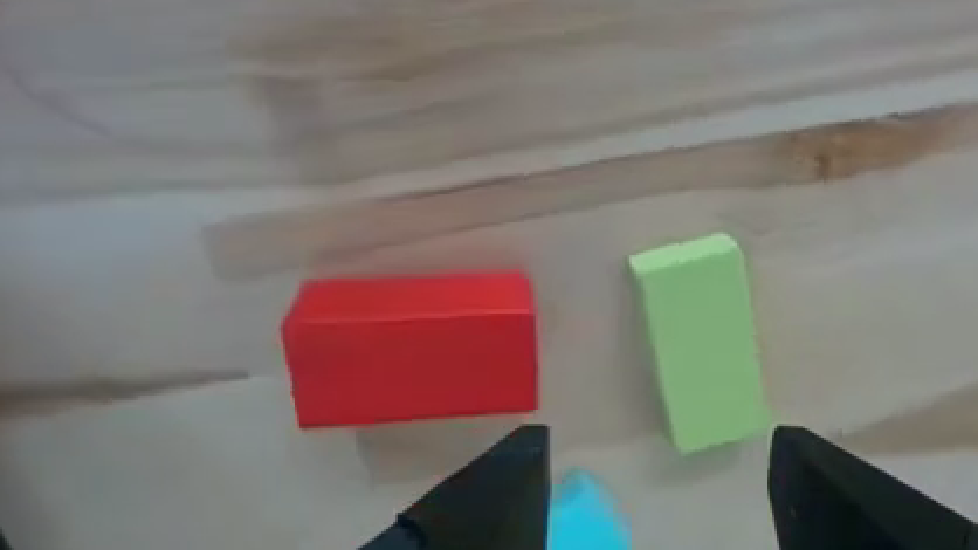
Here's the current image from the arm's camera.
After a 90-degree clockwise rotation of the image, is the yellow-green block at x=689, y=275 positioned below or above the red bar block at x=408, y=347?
Below
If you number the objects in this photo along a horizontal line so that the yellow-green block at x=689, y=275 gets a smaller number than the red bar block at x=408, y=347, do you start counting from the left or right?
Right
